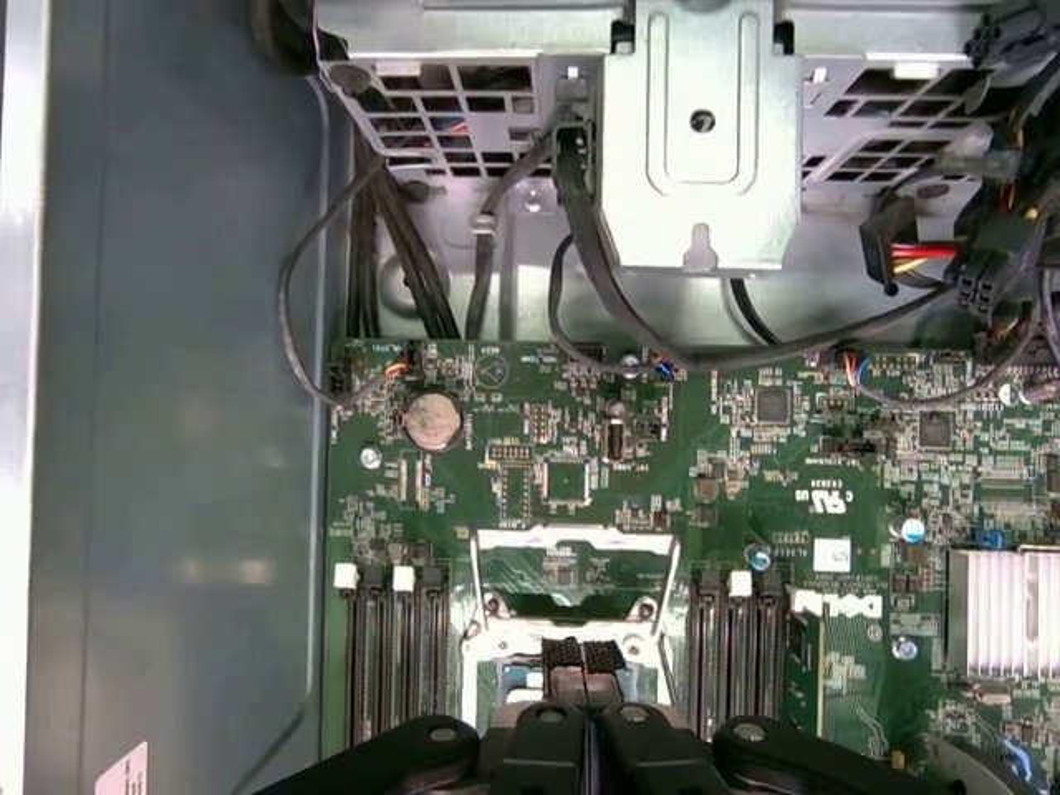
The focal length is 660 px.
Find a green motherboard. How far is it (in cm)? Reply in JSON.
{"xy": [770, 534], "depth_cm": 23.6}
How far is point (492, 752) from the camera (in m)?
0.104
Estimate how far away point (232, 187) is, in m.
0.173
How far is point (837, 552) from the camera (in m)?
0.235
